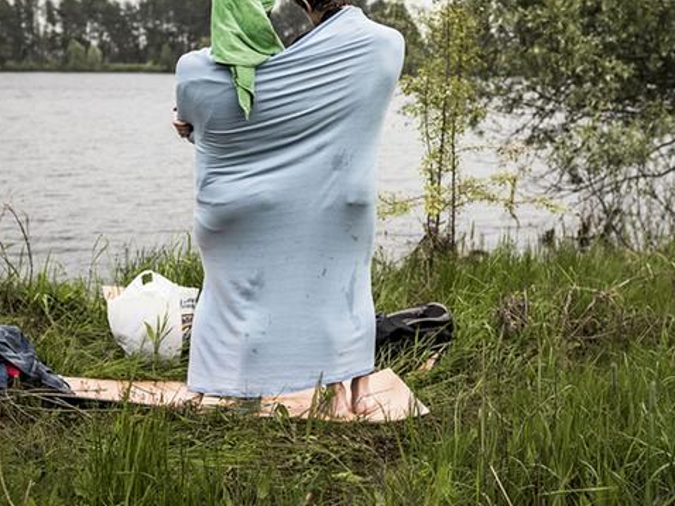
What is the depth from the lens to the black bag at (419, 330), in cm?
554.3
